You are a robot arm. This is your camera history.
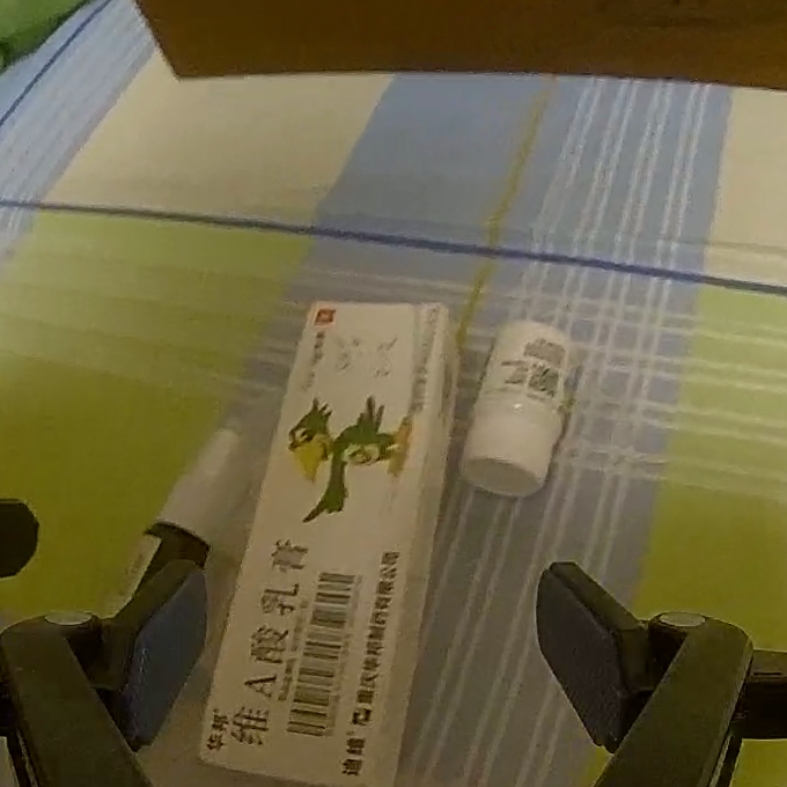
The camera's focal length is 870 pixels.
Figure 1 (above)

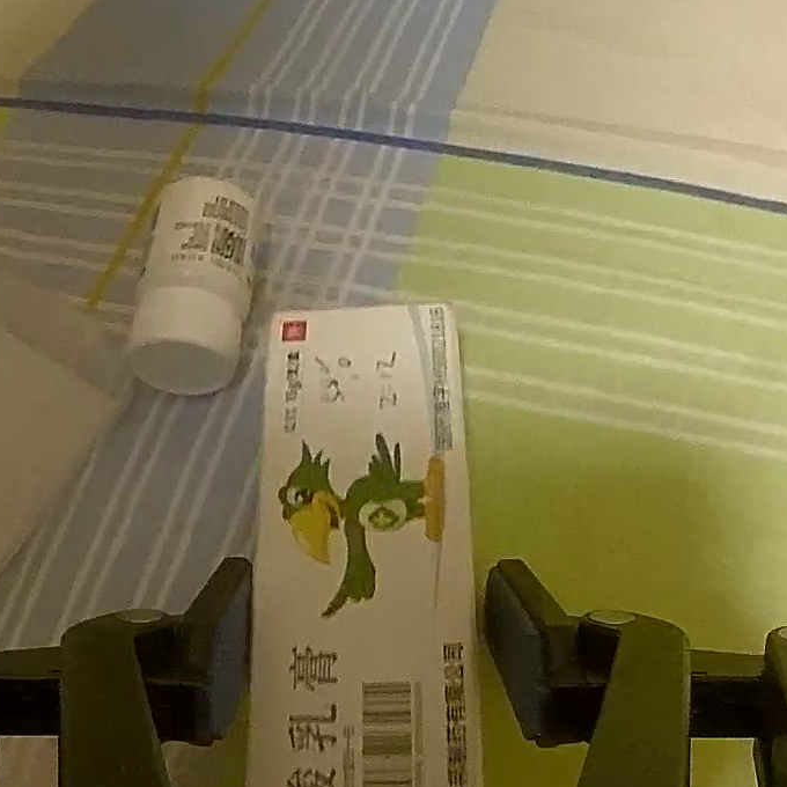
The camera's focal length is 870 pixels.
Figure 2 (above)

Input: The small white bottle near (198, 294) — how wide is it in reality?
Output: 1.0 inches
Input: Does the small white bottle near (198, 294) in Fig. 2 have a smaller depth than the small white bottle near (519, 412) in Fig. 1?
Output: yes
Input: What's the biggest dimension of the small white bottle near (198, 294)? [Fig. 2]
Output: 2.1 inches
